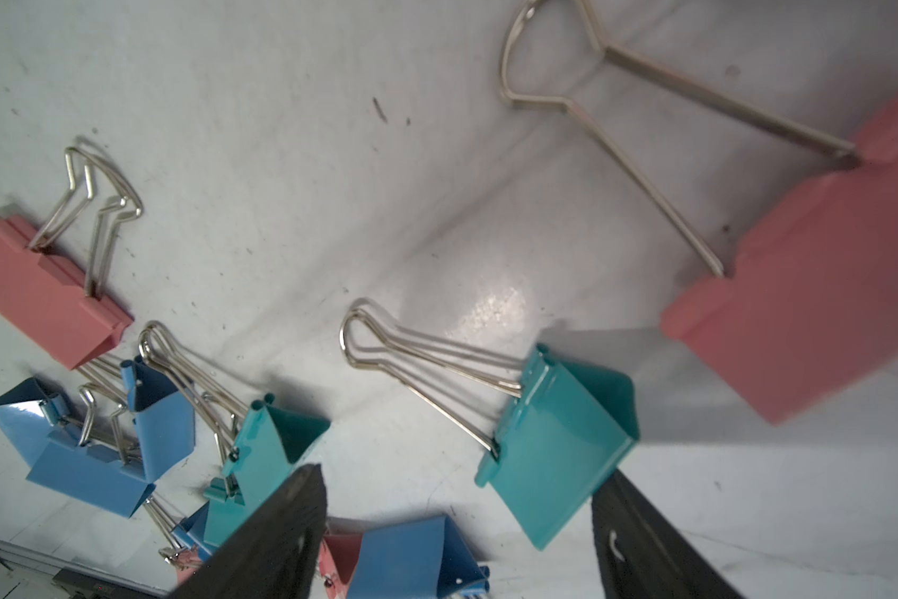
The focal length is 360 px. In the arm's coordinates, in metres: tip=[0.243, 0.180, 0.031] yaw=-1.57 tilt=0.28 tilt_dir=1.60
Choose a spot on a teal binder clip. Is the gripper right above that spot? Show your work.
Teal binder clip: pixel (568, 432)
Where the gripper would land: (472, 439)
Error right in the picture: about 0.025 m
Error up in the picture: about 0.019 m
Picture right, in the arm's axes = (cos(yaw), sin(yaw)) = (cos(-1.57), sin(-1.57)) = (0.001, -1.000)
Picture up, in the arm's axes = (-sin(yaw), cos(yaw)) = (1.000, 0.001)
Move = error right * picture right + error up * picture up = 0.025 * (0.001, -1.000) + 0.019 * (1.000, 0.001) = (0.019, -0.025) m
New position = tip + move = (0.243, 0.180) + (0.019, -0.025) = (0.262, 0.155) m
Length of the move = sqrt(0.019^2 + (-0.025)^2) = 0.031 m
Lined up (within 0.02 m)? 0.031 >= 0.02, so no
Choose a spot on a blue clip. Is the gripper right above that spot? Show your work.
Blue clip: pixel (165, 414)
Where the gripper would land: (472, 439)
Error right in the picture: about -0.127 m
Error up in the picture: about -0.023 m, after correcting for the viewing angle (in raw pixels, the point is above the landing spot)
Picture right, in the arm's axes = (cos(yaw), sin(yaw)) = (cos(-1.57), sin(-1.57)) = (0.001, -1.000)
Picture up, in the arm's axes = (-sin(yaw), cos(yaw)) = (1.000, 0.001)
Move = error right * picture right + error up * picture up = -0.127 * (0.001, -1.000) + (-0.023) * (1.000, 0.001) = (-0.023, 0.127) m
New position = tip + move = (0.243, 0.180) + (-0.023, 0.127) = (0.220, 0.307) m
Length of the move = sqrt((-0.023)^2 + 0.127^2) = 0.129 m
Lined up (within 0.02 m)? 0.129 >= 0.02, so no
